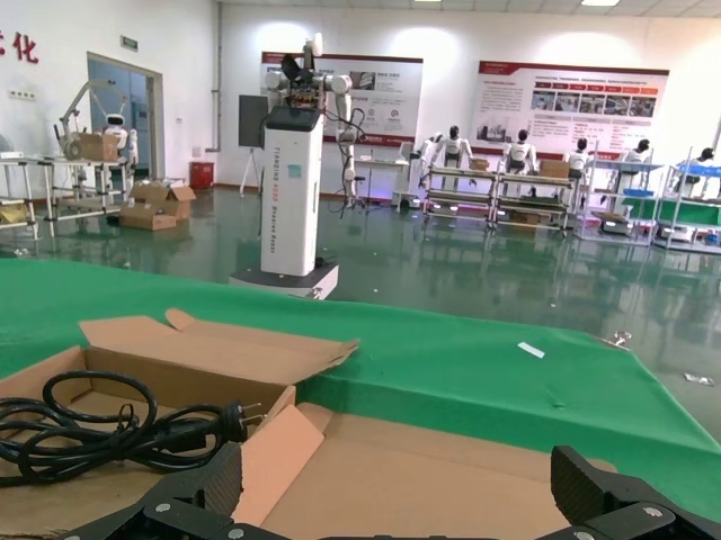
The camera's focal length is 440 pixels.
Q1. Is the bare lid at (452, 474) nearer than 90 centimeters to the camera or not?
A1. yes

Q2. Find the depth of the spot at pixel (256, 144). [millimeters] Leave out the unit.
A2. 6576

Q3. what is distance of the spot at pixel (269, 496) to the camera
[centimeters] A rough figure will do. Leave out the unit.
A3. 33

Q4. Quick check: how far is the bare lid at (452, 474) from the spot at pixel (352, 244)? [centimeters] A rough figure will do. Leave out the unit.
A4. 416

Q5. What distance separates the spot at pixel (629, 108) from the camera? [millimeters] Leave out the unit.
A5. 5837

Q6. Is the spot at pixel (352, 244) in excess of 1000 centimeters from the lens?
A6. no

